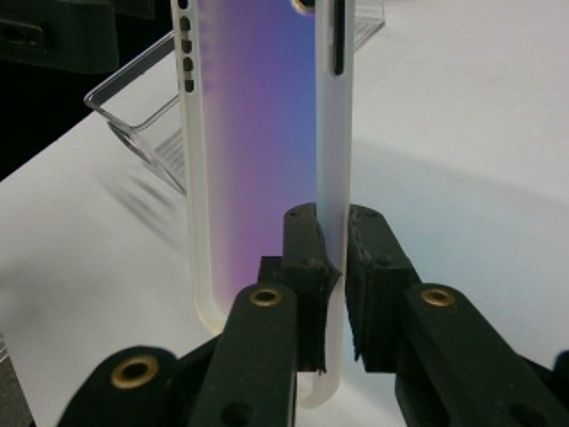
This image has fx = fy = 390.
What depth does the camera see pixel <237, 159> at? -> 11.7cm
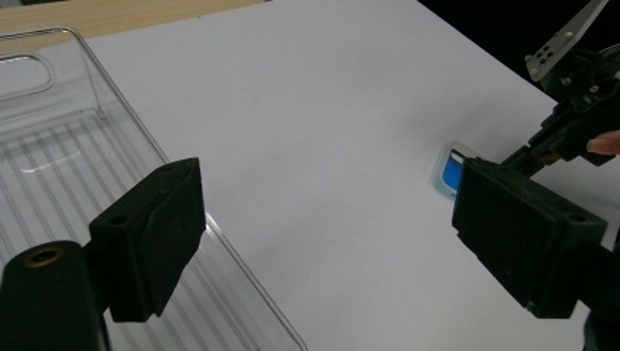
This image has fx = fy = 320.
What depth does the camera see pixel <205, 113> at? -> 29.3cm
